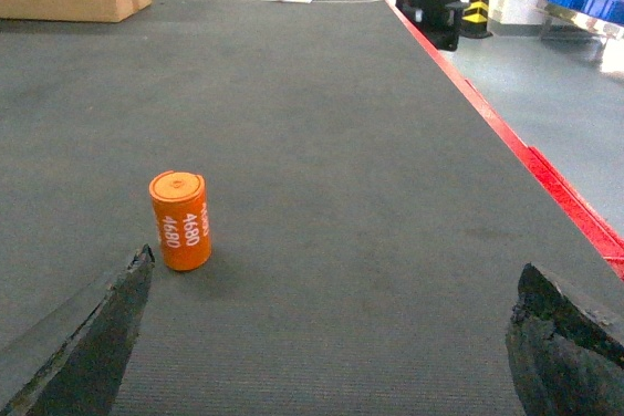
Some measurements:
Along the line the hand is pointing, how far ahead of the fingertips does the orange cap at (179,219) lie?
22.2 cm.
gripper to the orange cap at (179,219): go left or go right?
Left.
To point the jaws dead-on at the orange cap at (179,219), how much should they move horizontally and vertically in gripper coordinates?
9.5 cm to the left, 15.6 cm down.
